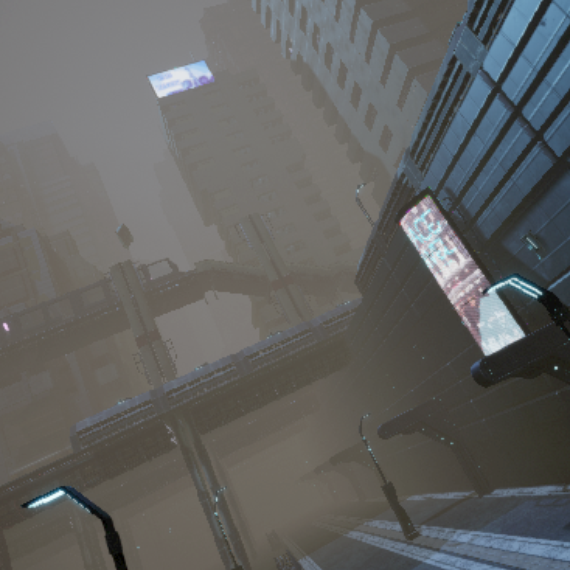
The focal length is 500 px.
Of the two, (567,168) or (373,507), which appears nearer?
(567,168)

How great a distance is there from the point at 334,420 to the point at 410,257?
3344cm

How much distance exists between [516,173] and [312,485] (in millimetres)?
73957

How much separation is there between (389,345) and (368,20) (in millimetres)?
30118

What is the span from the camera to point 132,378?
7642 cm

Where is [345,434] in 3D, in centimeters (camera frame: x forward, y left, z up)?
(4976, -609, -1478)

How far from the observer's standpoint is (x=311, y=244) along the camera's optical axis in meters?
68.6

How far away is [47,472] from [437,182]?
30290mm

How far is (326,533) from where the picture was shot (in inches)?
1596

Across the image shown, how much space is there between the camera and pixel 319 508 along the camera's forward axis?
240 ft

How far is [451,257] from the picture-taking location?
756 inches

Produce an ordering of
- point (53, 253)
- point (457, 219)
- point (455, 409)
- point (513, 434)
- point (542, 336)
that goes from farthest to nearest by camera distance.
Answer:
point (53, 253)
point (455, 409)
point (513, 434)
point (457, 219)
point (542, 336)

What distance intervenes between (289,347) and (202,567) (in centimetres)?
6022

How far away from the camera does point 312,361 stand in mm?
36383

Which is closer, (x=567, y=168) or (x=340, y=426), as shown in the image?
(x=567, y=168)

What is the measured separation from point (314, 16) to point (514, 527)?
50718 mm

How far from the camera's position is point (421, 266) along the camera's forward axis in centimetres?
2166

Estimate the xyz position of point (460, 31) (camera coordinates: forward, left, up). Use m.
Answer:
(15.30, -5.53, 7.97)

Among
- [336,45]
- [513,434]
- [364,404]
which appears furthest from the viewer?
[336,45]

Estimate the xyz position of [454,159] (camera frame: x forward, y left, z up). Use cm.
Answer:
(1672, -579, 430)

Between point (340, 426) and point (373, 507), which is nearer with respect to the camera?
point (373, 507)

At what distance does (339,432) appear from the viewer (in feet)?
171

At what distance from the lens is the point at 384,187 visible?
171 feet
